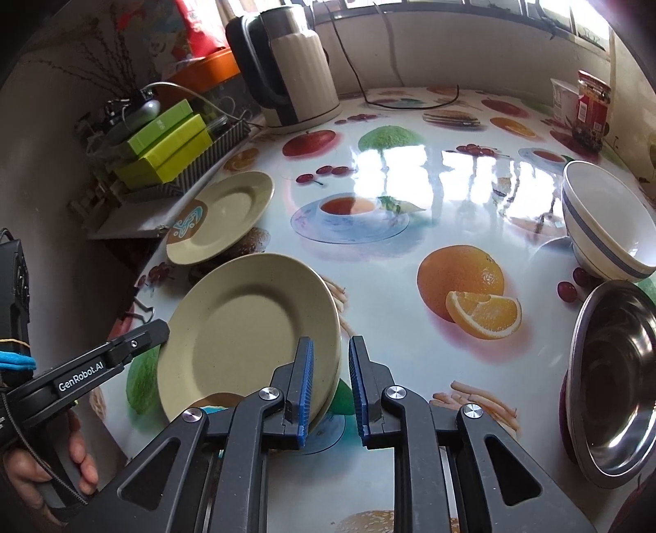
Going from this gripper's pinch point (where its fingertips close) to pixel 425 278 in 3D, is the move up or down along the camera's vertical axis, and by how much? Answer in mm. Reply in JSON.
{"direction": "up", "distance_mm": 37}

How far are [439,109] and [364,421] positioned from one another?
45.6cm

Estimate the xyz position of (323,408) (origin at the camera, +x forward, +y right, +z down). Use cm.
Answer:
(11.0, -0.2, 6.3)

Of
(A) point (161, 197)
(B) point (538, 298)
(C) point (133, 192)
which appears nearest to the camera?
(B) point (538, 298)

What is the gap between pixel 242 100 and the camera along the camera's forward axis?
1.624 feet

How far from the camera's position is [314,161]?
11.74 inches

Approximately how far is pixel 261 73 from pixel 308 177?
17.9 cm

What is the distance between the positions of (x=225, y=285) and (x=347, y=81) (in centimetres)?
57.4

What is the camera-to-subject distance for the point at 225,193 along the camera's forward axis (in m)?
0.30

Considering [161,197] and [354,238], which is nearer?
[354,238]

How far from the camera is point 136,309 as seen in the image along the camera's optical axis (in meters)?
0.24

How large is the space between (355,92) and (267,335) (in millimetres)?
578

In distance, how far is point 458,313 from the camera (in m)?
0.15

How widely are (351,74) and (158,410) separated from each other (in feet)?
2.30

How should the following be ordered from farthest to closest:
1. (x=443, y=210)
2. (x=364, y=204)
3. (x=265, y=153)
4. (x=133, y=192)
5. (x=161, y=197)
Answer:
(x=133, y=192)
(x=161, y=197)
(x=265, y=153)
(x=364, y=204)
(x=443, y=210)

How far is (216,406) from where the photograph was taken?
0.14 m

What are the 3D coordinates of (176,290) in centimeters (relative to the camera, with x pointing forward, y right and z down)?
(23.6, -16.2, 1.2)

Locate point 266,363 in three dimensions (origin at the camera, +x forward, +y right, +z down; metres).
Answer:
(0.146, -0.037, 0.052)

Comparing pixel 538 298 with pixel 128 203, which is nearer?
pixel 538 298

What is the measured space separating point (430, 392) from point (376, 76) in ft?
2.08

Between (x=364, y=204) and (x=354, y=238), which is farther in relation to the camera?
(x=364, y=204)

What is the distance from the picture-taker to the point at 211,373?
0.499 ft

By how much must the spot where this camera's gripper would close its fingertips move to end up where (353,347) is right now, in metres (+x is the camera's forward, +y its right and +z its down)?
(-0.019, 0.010, -0.005)

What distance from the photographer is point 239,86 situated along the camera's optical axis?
46.8 cm

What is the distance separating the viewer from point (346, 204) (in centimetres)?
23.2

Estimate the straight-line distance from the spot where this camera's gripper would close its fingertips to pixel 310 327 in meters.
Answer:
0.02

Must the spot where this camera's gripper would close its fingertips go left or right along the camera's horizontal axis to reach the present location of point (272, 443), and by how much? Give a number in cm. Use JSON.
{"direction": "left", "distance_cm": 1.8}
